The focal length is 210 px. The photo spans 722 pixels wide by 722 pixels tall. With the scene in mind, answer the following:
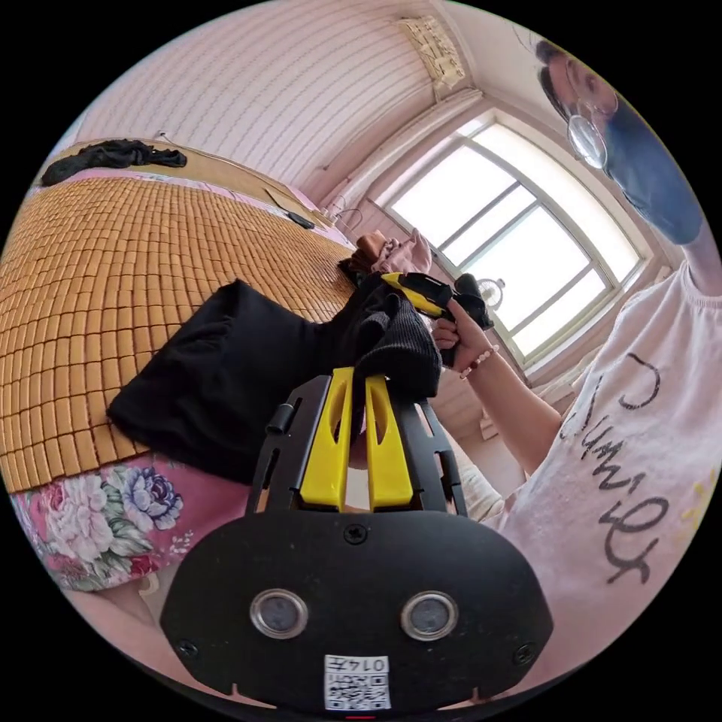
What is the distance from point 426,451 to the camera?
76 mm

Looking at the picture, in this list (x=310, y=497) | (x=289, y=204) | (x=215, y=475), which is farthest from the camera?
(x=289, y=204)

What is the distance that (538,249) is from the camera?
1.378m

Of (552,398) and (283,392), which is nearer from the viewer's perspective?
(283,392)

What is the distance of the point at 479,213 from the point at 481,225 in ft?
0.437

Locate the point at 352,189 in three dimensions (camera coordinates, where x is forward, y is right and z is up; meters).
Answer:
(1.659, -0.114, 1.783)

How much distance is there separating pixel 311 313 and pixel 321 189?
2.128 m

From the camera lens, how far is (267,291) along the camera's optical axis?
43.2cm

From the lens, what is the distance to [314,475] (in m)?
0.067

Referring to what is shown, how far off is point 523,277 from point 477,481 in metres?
2.041

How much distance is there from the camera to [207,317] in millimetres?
264

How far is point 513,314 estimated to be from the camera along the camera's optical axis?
5.402ft

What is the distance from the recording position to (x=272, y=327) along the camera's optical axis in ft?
1.135

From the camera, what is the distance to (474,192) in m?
1.516

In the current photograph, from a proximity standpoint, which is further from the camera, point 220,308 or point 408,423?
point 220,308

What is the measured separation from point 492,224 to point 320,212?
5.192 feet

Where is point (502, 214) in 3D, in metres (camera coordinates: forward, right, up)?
(1.449, 1.328, 1.478)

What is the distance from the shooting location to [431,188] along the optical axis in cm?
168.5

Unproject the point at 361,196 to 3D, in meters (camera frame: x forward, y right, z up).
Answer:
(1.793, -0.026, 1.802)

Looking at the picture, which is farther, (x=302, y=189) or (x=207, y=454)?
(x=302, y=189)

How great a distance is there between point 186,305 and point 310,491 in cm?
35.7

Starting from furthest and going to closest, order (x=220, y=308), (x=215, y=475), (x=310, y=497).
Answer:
(x=220, y=308), (x=215, y=475), (x=310, y=497)

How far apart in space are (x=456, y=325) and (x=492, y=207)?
7.239 ft
